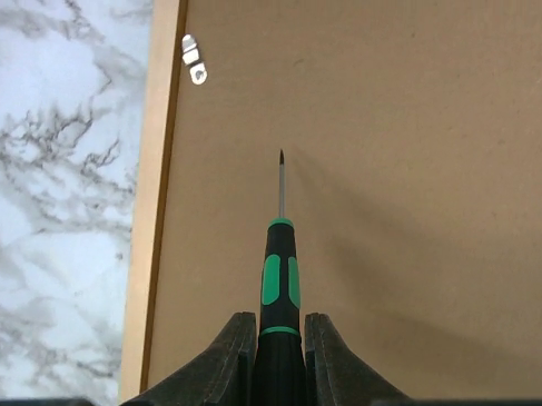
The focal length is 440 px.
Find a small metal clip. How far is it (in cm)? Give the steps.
Position in the image: (195, 59)
Endpoints: (184, 36), (201, 83)
Apparent span = √((201 − 184)² + (83 − 36)²) = 50 px
Actual span ≈ 2.7 cm
Depth = focal length × actual span ÷ apparent span = 440 × 2.7 ÷ 50 = 23.8 cm
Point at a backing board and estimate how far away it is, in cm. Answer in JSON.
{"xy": [478, 220], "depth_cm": 18.8}
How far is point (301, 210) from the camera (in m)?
0.22
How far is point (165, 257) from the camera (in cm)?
25.2
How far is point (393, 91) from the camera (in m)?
0.19
